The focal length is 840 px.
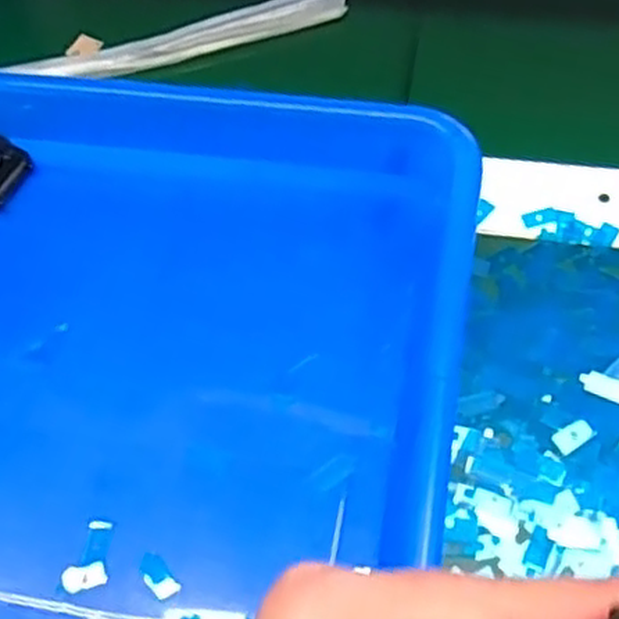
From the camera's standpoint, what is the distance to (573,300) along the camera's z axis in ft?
1.092

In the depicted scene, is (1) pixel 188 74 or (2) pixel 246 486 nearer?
(2) pixel 246 486

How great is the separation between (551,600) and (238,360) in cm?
18.9

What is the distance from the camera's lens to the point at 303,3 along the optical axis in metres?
0.424

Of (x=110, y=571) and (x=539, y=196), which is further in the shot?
(x=539, y=196)

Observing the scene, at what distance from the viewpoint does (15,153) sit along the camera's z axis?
0.379 metres

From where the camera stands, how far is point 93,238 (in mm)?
361

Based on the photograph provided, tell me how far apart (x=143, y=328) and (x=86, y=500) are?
7.2 cm

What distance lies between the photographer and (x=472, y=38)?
21.95 inches

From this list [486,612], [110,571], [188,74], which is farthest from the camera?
[188,74]

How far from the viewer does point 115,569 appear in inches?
11.60

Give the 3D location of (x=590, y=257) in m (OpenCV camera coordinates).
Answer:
(0.115, -0.022, 0.342)

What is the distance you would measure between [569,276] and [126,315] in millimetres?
182

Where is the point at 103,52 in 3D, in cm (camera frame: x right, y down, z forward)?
(-10.5, -13.2, 42.3)

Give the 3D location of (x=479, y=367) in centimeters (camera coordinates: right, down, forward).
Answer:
(6.5, 2.2, 32.1)

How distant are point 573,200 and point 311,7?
6.73 inches

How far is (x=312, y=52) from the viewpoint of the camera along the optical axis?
0.425 meters

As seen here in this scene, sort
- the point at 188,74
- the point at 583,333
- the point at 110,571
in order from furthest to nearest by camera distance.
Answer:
the point at 188,74 → the point at 583,333 → the point at 110,571

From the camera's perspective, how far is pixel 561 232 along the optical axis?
1.142 feet

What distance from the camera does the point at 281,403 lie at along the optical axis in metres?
0.323

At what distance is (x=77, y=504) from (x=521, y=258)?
199 mm

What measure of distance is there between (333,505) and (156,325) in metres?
0.105

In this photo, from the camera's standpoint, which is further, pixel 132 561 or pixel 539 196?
pixel 539 196
